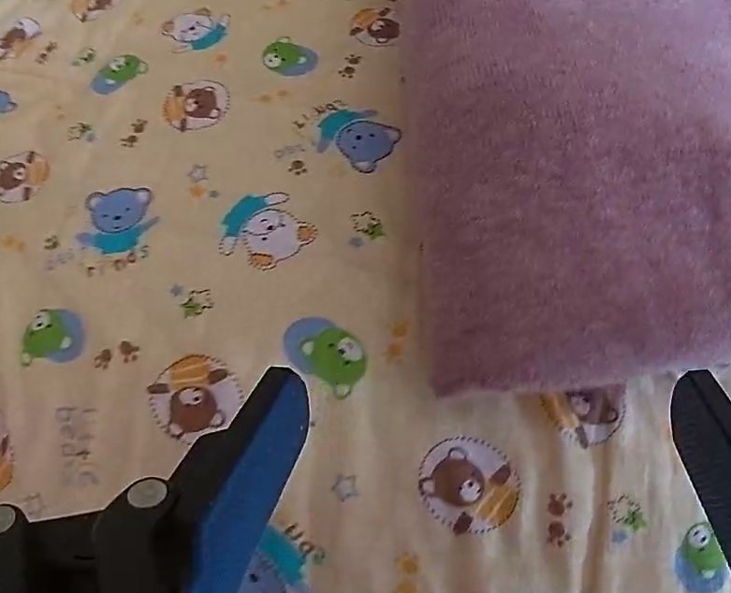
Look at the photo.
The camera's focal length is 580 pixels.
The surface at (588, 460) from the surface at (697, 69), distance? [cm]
15.2 cm
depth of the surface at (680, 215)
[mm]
164 mm
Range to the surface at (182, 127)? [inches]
9.5 in
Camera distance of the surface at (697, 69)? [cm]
18.0 cm
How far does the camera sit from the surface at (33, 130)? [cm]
23.9 cm
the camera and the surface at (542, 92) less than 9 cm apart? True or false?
False
